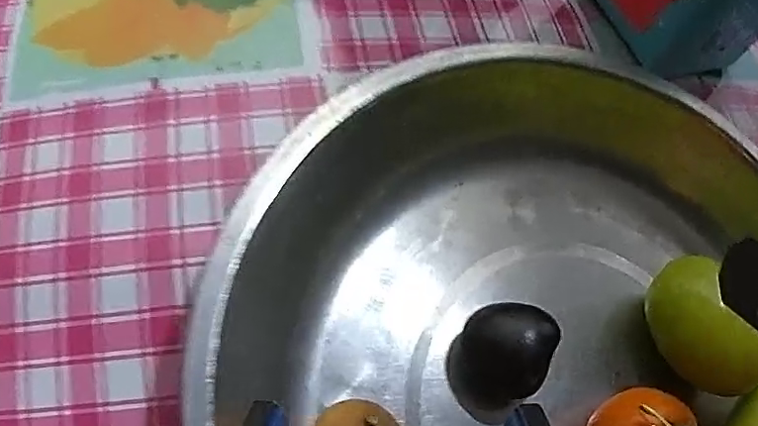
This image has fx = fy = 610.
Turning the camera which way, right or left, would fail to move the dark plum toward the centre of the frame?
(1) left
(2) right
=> (1) left
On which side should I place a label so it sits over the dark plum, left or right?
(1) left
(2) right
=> (2) right
